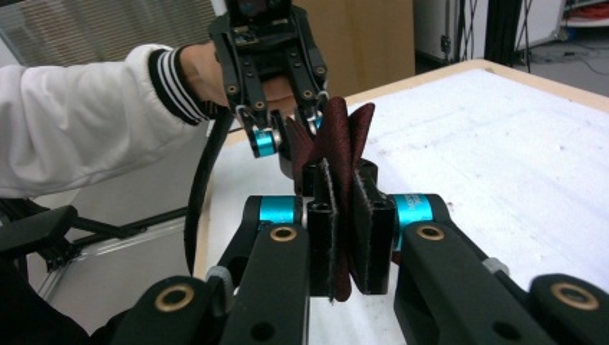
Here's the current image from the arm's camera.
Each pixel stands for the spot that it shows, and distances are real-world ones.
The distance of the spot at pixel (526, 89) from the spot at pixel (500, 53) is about 92.2 cm.
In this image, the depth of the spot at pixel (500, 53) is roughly 121.5 cm.
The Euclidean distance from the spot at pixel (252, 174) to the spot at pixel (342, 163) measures 36.8 cm.
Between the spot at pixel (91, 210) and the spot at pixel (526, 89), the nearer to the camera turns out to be the spot at pixel (526, 89).
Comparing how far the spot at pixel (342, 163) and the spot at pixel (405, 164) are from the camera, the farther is the spot at pixel (405, 164).
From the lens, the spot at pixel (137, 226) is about 159.5 cm away.
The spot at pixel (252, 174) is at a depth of 45.6 cm.
